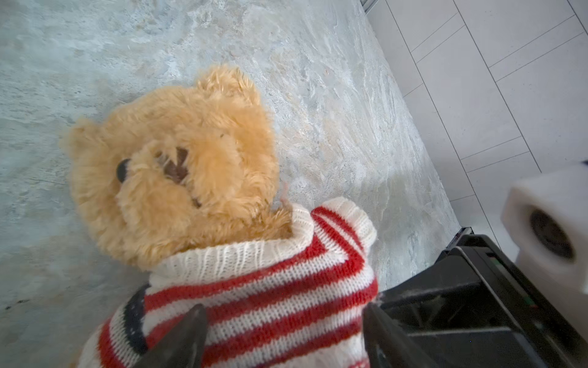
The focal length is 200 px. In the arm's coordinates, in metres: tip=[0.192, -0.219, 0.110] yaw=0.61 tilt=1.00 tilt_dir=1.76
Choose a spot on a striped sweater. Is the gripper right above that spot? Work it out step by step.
Striped sweater: at (276, 322)
Going straight down, the gripper lands at: (270, 312)
Error right in the image ≈ 0.004 m
Error up in the image ≈ -0.004 m
Image right, in the arm's axes = (cos(yaw), sin(yaw)) = (cos(0.61), sin(0.61)) = (0.820, 0.573)
Image up, in the arm's axes = (-sin(yaw), cos(yaw)) = (-0.573, 0.820)
Move = error right · image right + error up · image up = 0.004 · (0.820, 0.573) + (-0.004) · (-0.573, 0.820) = (0.006, -0.001) m
New position = tip + move = (0.192, -0.219) + (0.006, -0.001) = (0.198, -0.220) m
Distance to move = √(0.006² + (-0.001)²) = 0.006 m
Lined up (within 0.02 m)? 0.006 < 0.02, so yes
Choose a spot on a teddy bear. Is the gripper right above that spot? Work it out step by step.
Teddy bear: at (174, 178)
Going straight down, the gripper lands at: (270, 312)
Error right in the image ≈ -0.053 m
Error up in the image ≈ 0.064 m
Image right, in the arm's axes = (cos(yaw), sin(yaw)) = (cos(0.61), sin(0.61)) = (0.820, 0.573)
Image up, in the arm's axes = (-sin(yaw), cos(yaw)) = (-0.573, 0.820)
Move = error right · image right + error up · image up = -0.053 · (0.820, 0.573) + 0.064 · (-0.573, 0.820) = (-0.080, 0.022) m
New position = tip + move = (0.192, -0.219) + (-0.080, 0.022) = (0.112, -0.197) m
Distance to move = √((-0.080)² + 0.022²) = 0.083 m
Lined up (within 0.02 m)? 0.083 ≥ 0.02, so no
